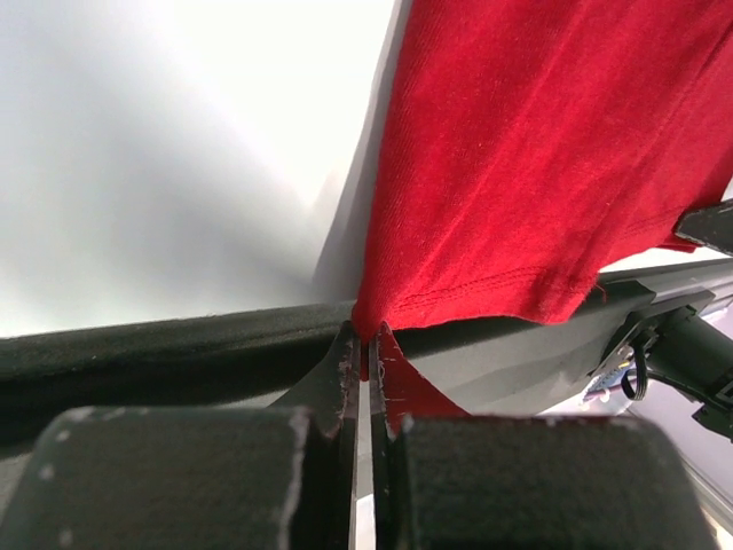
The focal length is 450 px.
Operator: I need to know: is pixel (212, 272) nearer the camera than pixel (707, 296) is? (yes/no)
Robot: yes
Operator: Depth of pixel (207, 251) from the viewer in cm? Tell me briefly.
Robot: 10.4 cm, roughly.
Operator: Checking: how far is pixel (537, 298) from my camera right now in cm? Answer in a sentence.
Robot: It's roughly 20.0 cm from the lens.
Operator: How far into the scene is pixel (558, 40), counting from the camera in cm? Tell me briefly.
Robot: Around 12.1 cm.
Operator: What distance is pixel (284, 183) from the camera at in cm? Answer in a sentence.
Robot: I'd say 10.4 cm.
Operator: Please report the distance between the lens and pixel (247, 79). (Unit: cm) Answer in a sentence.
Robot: The camera is 8.5 cm from pixel (247, 79).
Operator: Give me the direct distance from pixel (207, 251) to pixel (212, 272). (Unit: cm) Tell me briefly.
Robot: About 0.6 cm apart.
